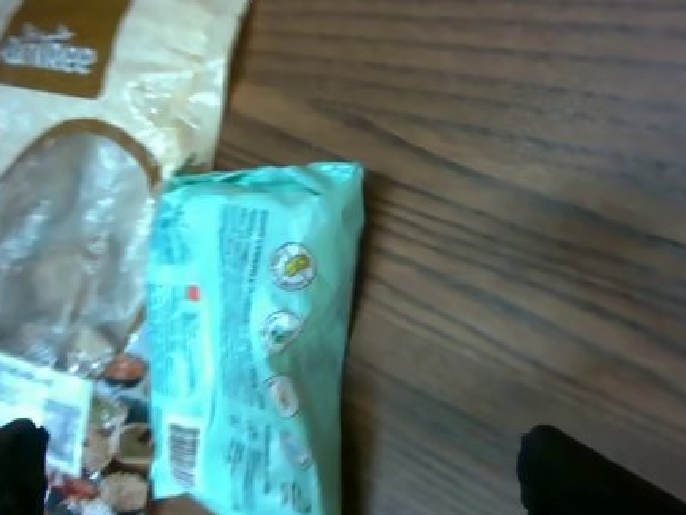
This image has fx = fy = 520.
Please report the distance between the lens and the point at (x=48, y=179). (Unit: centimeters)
19.1 cm
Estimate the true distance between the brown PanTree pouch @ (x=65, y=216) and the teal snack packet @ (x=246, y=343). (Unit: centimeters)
9.9 cm
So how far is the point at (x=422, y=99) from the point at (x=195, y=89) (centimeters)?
7.9 cm
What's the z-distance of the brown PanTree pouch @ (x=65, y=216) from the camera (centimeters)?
19.0 cm
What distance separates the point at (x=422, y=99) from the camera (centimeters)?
15.6 cm
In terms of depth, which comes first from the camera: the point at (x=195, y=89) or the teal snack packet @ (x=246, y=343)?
The teal snack packet @ (x=246, y=343)
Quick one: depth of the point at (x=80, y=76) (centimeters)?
18.3 cm
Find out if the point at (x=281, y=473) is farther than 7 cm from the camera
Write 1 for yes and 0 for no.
1
